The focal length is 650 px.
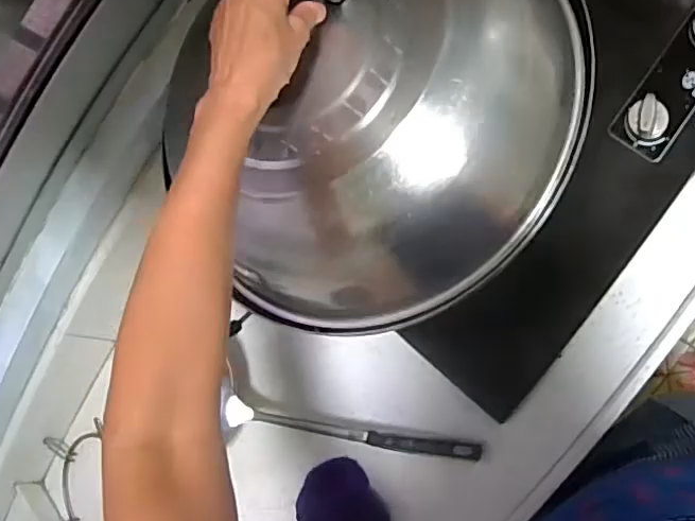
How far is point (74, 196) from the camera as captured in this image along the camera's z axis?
77.8 centimetres

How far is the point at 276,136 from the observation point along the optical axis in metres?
0.49

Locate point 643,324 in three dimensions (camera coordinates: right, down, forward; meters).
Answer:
(0.277, 0.067, 0.574)

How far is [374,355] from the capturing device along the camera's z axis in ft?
2.34

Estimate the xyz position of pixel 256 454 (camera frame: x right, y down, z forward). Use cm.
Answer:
(-11.6, 23.3, 76.1)

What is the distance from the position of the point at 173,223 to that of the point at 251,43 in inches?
4.77

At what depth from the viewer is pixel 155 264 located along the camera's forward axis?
351 mm

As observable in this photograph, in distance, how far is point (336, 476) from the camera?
68.8 centimetres

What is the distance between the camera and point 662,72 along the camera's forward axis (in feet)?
1.90

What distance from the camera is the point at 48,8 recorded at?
0.78 meters

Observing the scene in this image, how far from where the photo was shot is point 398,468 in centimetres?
68.0

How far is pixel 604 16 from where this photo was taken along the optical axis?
0.74 metres

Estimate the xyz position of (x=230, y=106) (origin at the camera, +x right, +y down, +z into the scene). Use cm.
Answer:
(-7.2, -8.9, 37.9)
